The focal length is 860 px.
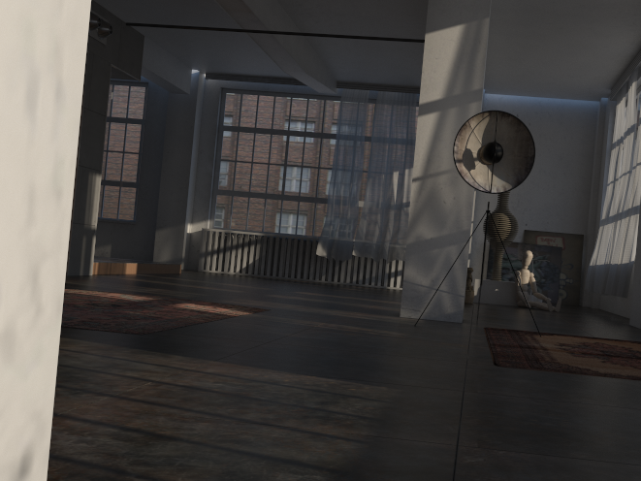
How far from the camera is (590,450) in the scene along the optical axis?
97.0 inches

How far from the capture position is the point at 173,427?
2378 millimetres

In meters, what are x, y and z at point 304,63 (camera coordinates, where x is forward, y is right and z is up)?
(14.07, -0.24, 2.87)

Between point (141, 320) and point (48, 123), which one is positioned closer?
point (48, 123)

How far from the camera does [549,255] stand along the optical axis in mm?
16345

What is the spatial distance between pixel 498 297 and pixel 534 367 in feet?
28.9

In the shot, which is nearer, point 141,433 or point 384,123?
point 141,433

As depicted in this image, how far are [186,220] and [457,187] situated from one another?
10270 millimetres

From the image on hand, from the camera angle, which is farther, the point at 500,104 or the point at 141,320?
the point at 500,104

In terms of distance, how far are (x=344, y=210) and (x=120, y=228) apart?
4692mm

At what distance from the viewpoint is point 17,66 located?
1.15ft

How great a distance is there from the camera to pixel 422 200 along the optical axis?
806 centimetres

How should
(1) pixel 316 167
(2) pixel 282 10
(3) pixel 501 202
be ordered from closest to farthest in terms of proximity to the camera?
(2) pixel 282 10, (3) pixel 501 202, (1) pixel 316 167

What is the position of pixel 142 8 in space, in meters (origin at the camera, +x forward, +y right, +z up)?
(13.21, -2.66, 3.47)

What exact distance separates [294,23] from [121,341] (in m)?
9.62

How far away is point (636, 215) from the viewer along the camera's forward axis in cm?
1135

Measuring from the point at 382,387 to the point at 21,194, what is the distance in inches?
124

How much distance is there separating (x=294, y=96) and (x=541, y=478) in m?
15.8

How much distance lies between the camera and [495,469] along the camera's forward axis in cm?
214

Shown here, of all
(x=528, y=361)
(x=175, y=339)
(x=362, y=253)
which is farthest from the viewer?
(x=362, y=253)

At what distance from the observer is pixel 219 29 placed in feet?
37.5

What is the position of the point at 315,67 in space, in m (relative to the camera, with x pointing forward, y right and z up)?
(14.91, -0.08, 2.98)

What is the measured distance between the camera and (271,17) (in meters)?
11.8
